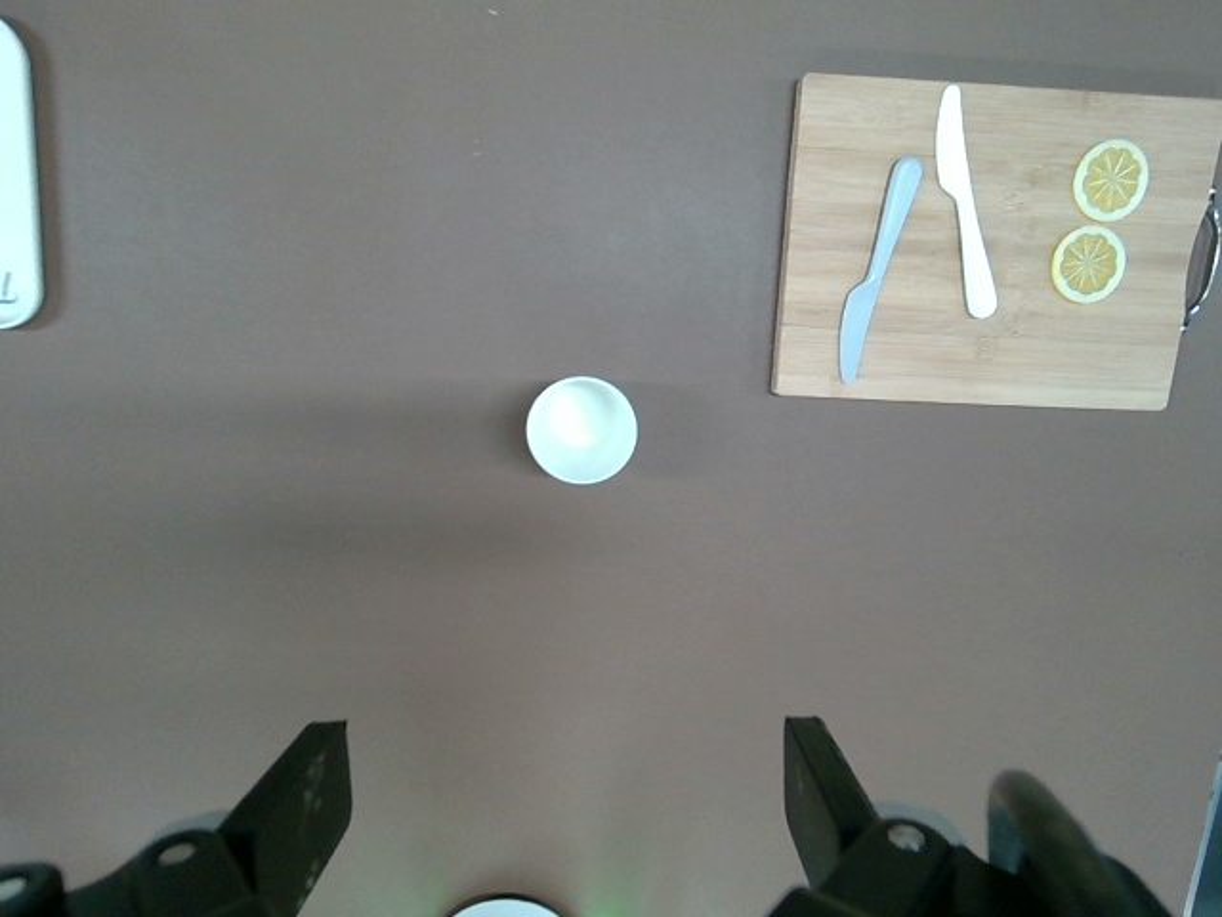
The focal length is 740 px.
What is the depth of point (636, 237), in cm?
57.0
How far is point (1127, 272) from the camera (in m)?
0.583
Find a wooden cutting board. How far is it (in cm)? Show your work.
Location: (1051, 352)
Endpoints: (785, 233), (1188, 259)
Size in pixels = sqrt((1188 - 785)^2 + (259 - 233)^2) = 404 px
Real size: about 32.7 cm
Distance from the camera = focal length * real size / size in pixels = 740 * 32.7 / 404 = 59.9 cm
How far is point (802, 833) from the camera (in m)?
0.134
